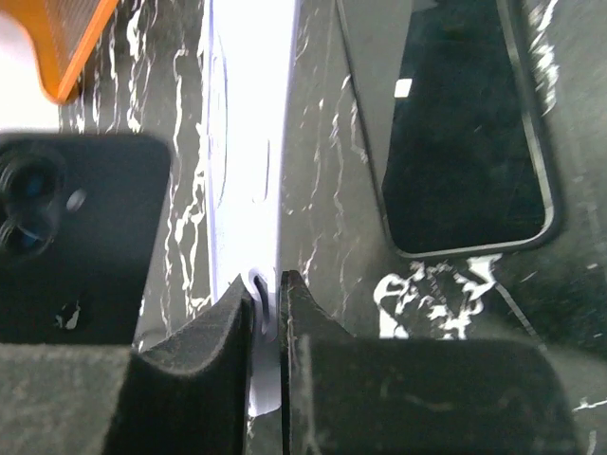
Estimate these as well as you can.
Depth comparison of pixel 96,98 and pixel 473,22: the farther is pixel 96,98.
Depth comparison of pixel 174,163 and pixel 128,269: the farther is pixel 174,163.
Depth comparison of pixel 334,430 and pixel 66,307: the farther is pixel 66,307.
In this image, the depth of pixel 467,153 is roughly 16.6 centimeters.
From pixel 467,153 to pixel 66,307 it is 15.9 centimeters.
